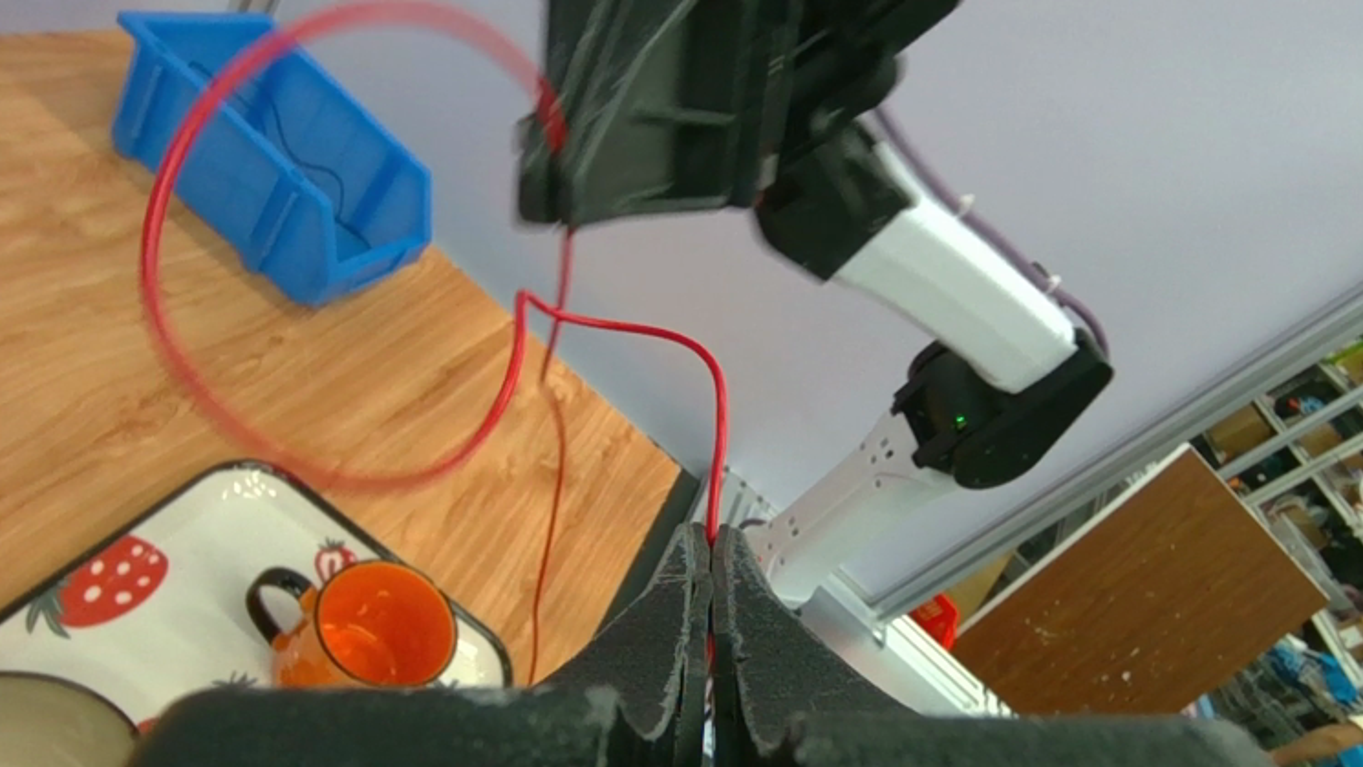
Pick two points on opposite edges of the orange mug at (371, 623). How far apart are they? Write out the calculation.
True size ≈ 12.1 cm
Endpoints: (255, 623), (454, 623)
Size in the image = 454 - 255 = 199 px
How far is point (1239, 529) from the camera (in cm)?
224.5
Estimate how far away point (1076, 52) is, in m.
0.71
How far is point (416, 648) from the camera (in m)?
0.53
